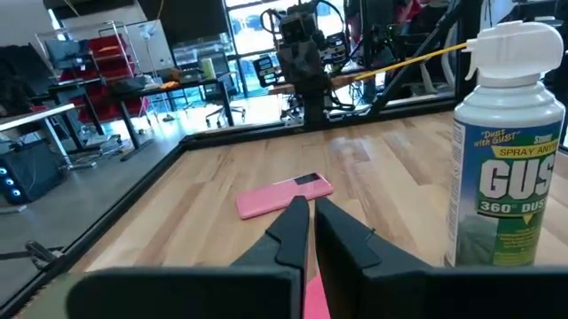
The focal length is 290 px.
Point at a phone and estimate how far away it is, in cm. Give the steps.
Location: (267, 199)
Opposite edges: (238, 208), (326, 181)
Size in the image = √((326 − 238)² + (208 − 181)²) = 92 px
True size ≈ 14.9 cm
Depth = focal length × true size / size in the image = 290 × 14.9 / 92 = 47.0 cm
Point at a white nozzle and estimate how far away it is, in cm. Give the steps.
Location: (516, 49)
Opposite edges: (512, 22), (516, 85)
Size in the image = √((516 − 512)² + (85 − 22)²) = 63 px
True size ≈ 4.0 cm
Depth = focal length × true size / size in the image = 290 × 4.0 / 63 = 18.4 cm
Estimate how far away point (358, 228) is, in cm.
7.8
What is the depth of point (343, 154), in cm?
57.4
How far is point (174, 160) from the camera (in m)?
0.725
